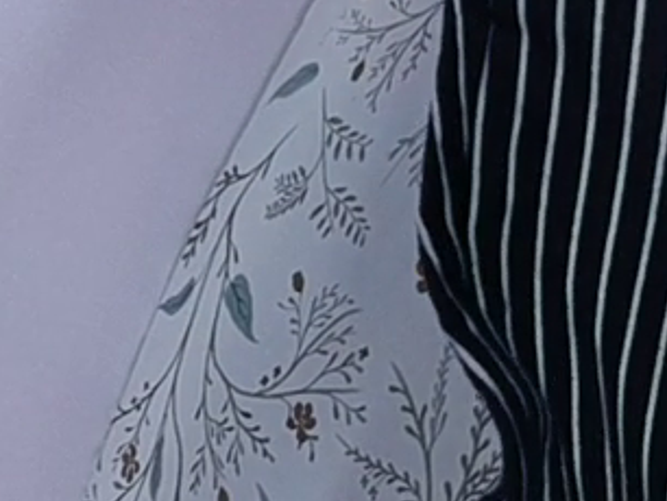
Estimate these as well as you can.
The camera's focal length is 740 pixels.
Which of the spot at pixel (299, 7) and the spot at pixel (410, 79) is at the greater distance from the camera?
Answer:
spot at pixel (299, 7)
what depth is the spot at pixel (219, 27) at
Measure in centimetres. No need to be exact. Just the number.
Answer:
31
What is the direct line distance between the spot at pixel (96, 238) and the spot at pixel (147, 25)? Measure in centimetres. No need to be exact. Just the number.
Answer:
9
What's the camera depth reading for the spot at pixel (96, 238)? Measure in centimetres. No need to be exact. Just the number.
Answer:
31
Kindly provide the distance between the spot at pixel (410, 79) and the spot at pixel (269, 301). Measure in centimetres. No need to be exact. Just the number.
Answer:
10
